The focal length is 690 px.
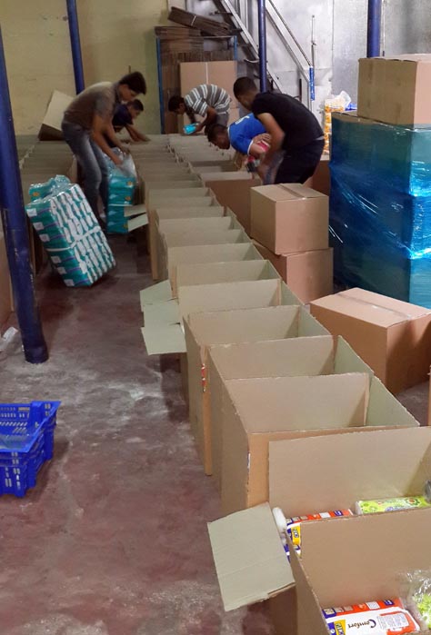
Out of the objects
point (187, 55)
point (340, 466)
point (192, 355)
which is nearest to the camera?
point (340, 466)

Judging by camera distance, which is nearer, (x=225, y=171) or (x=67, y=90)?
(x=225, y=171)

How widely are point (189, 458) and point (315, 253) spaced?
201 cm

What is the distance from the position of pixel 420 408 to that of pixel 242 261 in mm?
1062

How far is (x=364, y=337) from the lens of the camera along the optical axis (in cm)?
319

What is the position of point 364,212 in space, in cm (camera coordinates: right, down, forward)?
(92, -66, 427)

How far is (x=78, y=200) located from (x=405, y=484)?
12.0 ft

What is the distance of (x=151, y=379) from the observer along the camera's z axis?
136 inches

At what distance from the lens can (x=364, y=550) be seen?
156cm

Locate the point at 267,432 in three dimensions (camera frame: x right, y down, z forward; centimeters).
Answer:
(14, 30, 179)

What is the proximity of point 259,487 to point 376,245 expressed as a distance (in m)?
2.59

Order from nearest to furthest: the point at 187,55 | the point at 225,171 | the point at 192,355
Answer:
the point at 192,355 → the point at 225,171 → the point at 187,55

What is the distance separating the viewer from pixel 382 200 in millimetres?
4020

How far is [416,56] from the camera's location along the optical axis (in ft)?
12.3

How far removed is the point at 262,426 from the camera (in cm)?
221

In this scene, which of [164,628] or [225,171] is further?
[225,171]

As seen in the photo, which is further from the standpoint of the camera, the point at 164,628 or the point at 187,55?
the point at 187,55

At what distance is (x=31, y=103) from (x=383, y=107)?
24.3ft

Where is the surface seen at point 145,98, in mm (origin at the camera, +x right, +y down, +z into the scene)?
(-1025, -3229, 10109)

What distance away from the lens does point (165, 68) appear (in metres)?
9.52

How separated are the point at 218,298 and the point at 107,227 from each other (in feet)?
11.9

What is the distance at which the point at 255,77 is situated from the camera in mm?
9883

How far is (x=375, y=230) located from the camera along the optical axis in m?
4.14
